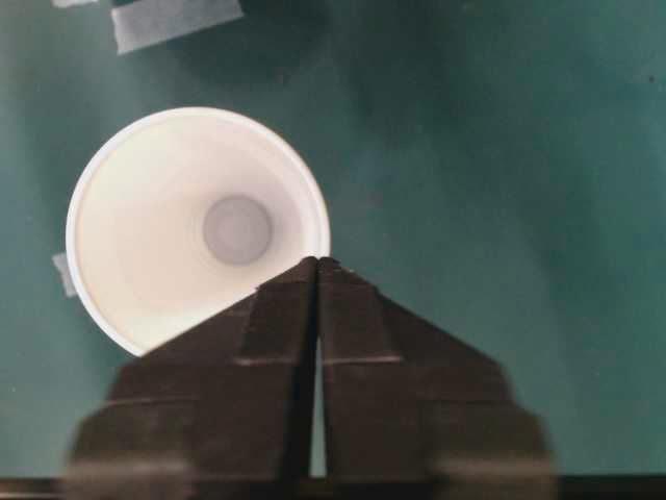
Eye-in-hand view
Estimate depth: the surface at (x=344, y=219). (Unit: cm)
I'd estimate 27.4 centimetres.
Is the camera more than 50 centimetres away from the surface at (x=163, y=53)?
Nope
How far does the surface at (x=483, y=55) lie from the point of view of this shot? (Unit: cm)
It's 26.8 centimetres away.
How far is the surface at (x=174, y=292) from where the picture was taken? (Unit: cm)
About 24.5 centimetres from the camera.
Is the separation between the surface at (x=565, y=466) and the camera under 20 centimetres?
Nope
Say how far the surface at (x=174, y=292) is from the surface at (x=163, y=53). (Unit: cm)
That's roughly 9.8 centimetres.
